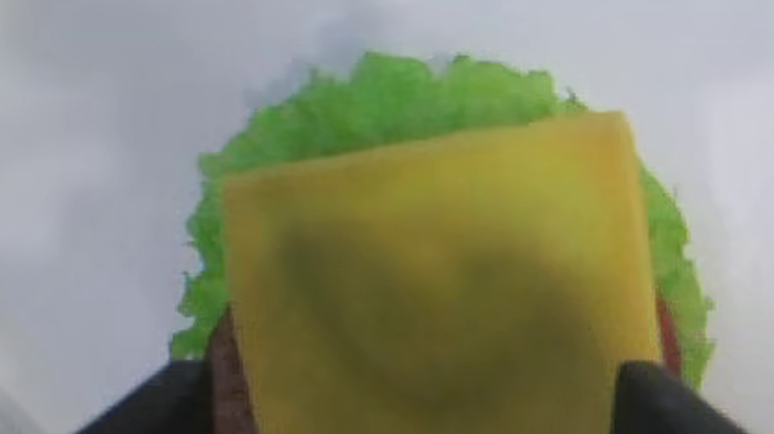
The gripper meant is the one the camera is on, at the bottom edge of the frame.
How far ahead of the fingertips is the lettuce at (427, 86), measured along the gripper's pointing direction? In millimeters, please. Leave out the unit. 87
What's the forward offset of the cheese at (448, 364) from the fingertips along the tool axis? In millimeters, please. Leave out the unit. 44
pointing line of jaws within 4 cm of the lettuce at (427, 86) yes
